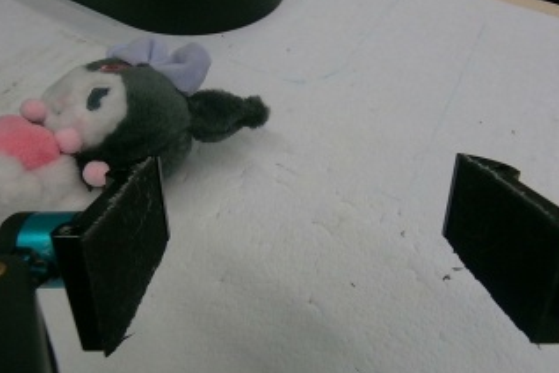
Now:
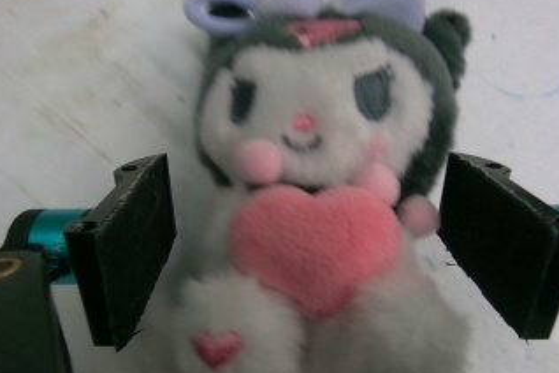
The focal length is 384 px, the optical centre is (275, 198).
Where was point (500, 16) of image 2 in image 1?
[295, 37]
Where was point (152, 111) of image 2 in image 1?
hidden
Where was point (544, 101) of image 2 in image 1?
[321, 81]
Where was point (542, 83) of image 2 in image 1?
[322, 71]
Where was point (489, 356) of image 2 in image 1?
[250, 229]
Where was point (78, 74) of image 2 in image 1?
out of view
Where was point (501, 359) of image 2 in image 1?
[259, 230]
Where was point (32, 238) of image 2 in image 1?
on the gripper
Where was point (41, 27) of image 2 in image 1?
out of view
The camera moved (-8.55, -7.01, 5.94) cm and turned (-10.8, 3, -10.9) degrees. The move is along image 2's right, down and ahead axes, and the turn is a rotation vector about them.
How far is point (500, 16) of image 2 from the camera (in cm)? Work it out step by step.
Same point in image 1: (295, 37)
Lens distortion: small
With the camera's turn undone = (295, 37) rotated by (10.8, -3, 10.9) degrees = (316, -50)
Parallax in x = 316 - 500 = -184 px
Pixels from centre = 316 - 275 = 41 px
Depth = (focal length · move right - pixels from centre · move ahead) / parallax = (384 · (-8.55) - 41 · 5.94) / (-184) = (-3283.2 - 243.54) / (-184) = -3526.74 / (-184) = 19.2 cm
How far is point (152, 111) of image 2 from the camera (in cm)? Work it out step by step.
Same point in image 1: hidden, so can't triangulate
Depth by eye ≈ 13.0 cm
